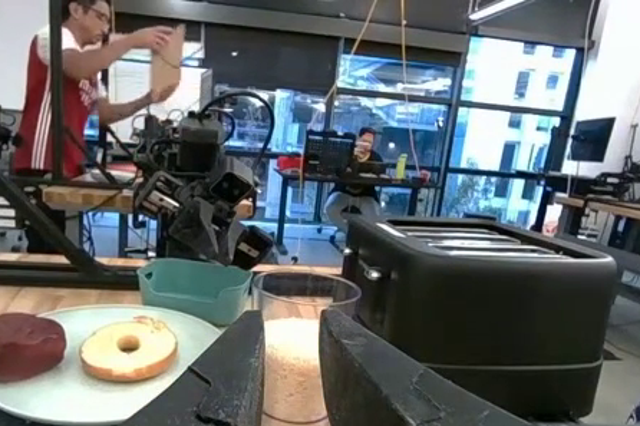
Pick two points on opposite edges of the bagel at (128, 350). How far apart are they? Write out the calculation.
True span: about 10.1 cm
Edge pixels: (82, 363), (175, 339)
Span in the image = sqrt((175 - 82)^2 + (363 - 339)^2) = 96 px
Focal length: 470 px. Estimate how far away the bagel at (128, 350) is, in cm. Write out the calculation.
Depth = focal length * true span / span in the image = 470 * 10.1 / 96 = 49.4 cm
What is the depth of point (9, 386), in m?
0.424
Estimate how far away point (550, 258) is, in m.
0.434
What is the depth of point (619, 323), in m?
3.195
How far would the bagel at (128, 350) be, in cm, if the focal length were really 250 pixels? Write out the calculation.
Depth = focal length * true span / span in the image = 250 * 10.1 / 96 = 26.3 cm
